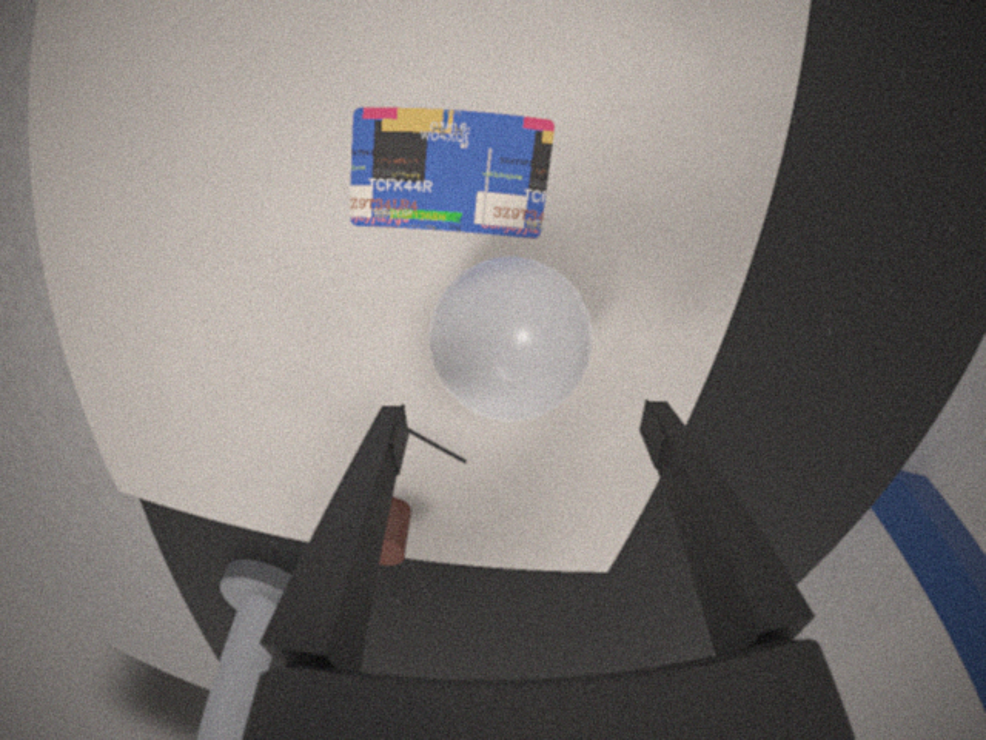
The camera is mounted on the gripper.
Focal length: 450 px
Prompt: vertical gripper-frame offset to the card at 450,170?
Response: 7.8 centimeters up.

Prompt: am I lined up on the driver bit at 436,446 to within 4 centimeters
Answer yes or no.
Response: No.

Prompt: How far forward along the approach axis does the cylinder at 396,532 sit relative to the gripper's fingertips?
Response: 4.2 centimeters.

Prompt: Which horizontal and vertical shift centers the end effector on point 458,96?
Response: 2.6 centimeters left, 11.1 centimeters up.

